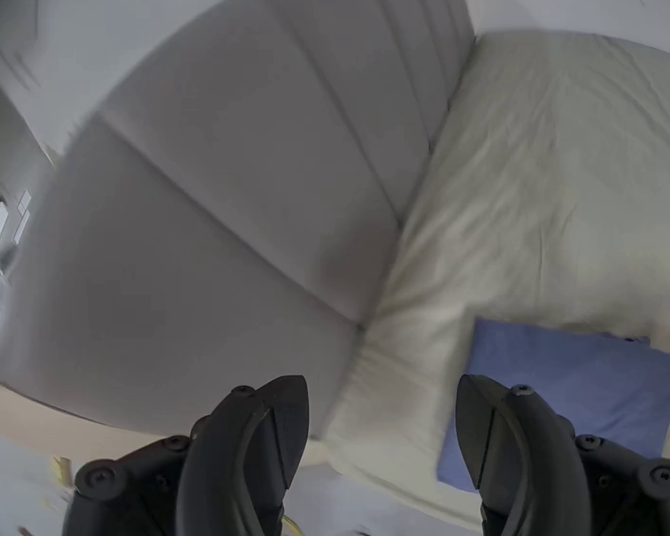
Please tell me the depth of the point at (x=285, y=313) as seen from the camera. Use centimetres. ~24.1 centimetres
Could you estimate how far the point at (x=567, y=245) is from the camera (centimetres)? ~23.8 centimetres
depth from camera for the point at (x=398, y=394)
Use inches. ~11.0 inches
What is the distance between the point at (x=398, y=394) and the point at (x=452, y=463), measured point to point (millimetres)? ~103 millimetres
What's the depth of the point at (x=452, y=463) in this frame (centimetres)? ~18.6 centimetres
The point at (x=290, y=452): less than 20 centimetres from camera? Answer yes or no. yes
